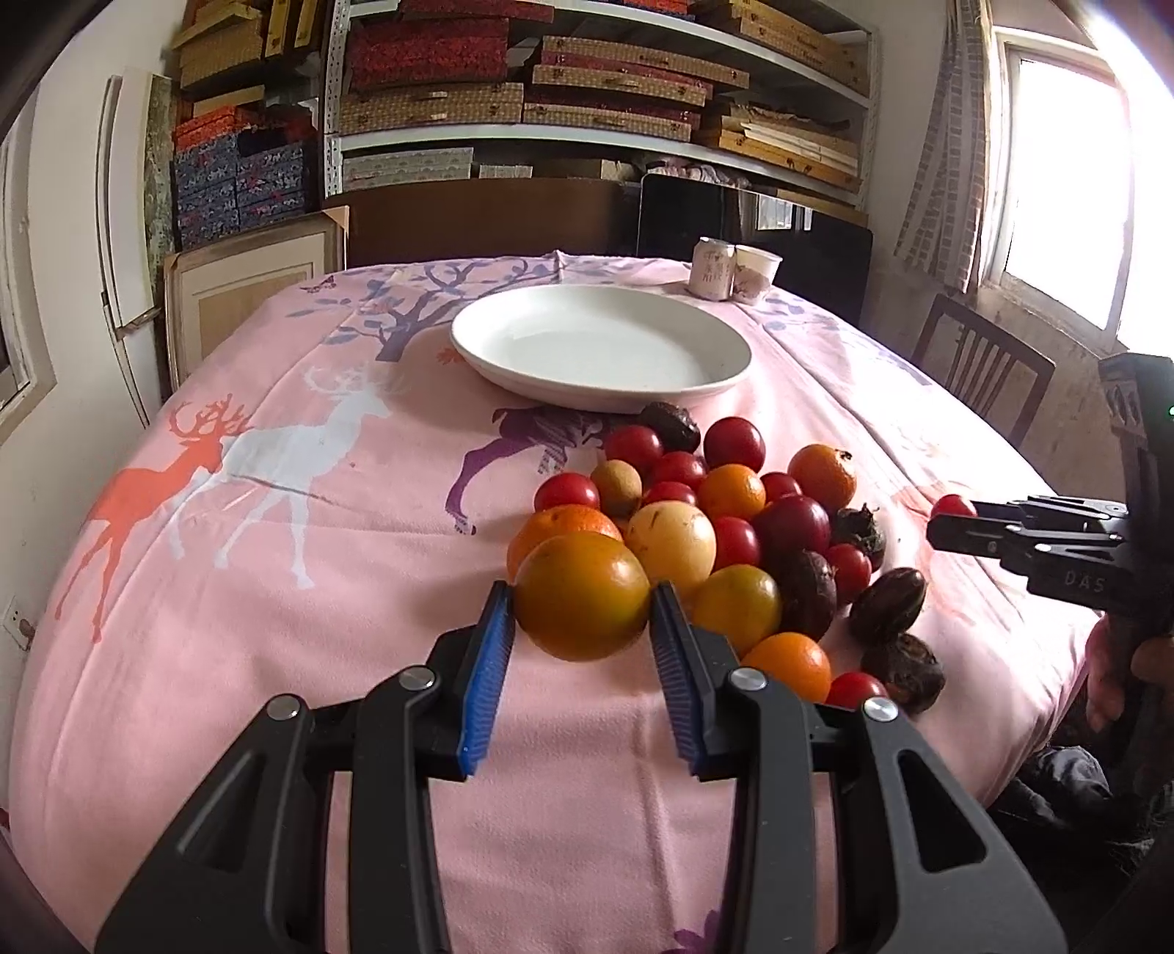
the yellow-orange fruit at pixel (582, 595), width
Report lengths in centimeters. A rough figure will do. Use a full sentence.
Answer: Edge to edge, the yellow-orange fruit at pixel (582, 595) spans 4cm.
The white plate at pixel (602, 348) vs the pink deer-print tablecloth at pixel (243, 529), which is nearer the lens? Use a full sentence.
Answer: Between the white plate at pixel (602, 348) and the pink deer-print tablecloth at pixel (243, 529), the one closer to the camera is the pink deer-print tablecloth.
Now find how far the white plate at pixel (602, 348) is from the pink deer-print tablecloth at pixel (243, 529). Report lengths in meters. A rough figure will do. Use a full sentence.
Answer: Going straight from the pink deer-print tablecloth at pixel (243, 529) to the white plate at pixel (602, 348) covers 0.33m.
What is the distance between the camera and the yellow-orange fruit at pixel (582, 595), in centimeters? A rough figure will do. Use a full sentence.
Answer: In this image, the depth of the yellow-orange fruit at pixel (582, 595) is roughly 10cm.
